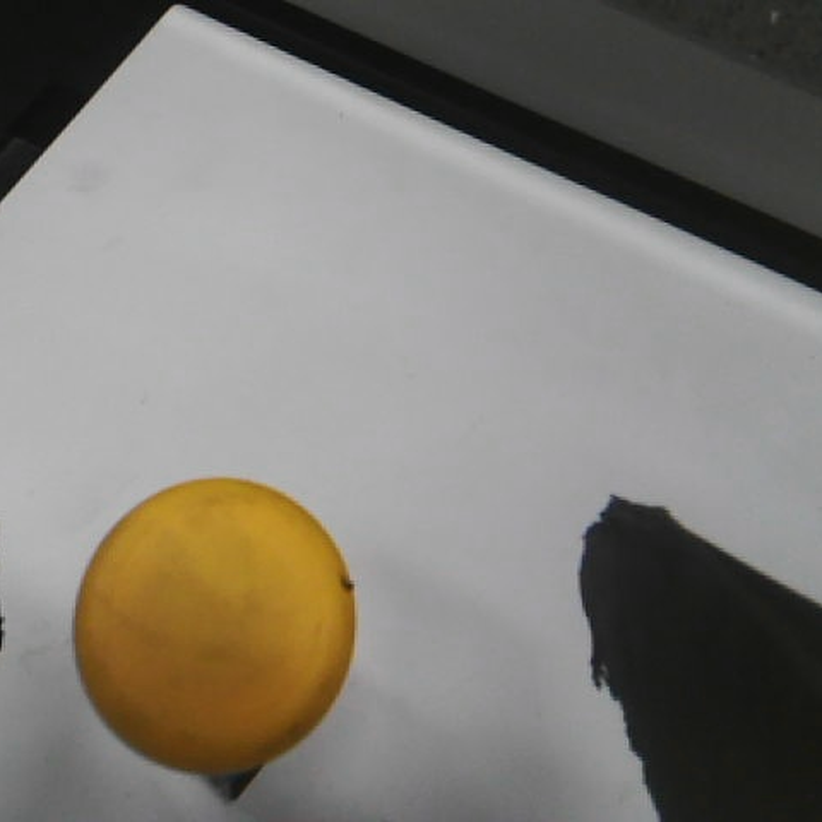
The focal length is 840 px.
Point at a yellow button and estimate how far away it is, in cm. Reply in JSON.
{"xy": [216, 612], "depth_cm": 11.2}
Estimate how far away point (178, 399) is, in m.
0.207
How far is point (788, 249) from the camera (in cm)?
24.8
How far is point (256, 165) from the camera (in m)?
0.243
